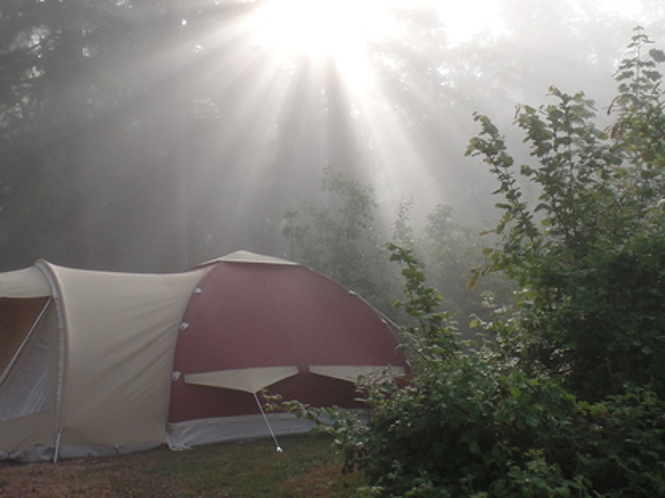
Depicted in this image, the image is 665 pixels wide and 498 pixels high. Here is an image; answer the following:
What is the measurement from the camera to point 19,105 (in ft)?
57.7

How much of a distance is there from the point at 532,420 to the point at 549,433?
0.20 metres

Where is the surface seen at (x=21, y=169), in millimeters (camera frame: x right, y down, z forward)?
(-6763, -1721, 15741)

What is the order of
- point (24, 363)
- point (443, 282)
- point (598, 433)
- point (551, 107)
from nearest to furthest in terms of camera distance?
point (598, 433)
point (551, 107)
point (24, 363)
point (443, 282)

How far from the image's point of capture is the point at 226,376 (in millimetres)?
7552

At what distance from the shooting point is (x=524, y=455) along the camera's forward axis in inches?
130

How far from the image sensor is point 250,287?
8.29 metres

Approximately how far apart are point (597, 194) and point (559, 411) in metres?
1.24

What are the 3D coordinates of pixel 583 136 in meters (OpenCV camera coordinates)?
(1.32, -0.61, 4.20)

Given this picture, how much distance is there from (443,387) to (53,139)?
1538 cm

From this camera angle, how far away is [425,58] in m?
21.7

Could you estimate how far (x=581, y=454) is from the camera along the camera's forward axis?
3311 millimetres

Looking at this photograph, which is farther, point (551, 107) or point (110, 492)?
point (110, 492)

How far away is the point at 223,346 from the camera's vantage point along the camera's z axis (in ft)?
25.3

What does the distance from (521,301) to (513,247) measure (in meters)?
0.32

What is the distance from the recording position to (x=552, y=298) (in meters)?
4.26

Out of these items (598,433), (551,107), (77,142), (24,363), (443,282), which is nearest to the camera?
(598,433)

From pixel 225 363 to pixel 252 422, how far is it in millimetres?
676

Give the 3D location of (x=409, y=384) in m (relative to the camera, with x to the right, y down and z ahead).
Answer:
(0.41, 0.75, 4.34)

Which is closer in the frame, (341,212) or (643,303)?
(643,303)

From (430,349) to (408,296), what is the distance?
1.14 feet

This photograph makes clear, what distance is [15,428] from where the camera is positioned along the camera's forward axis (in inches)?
275
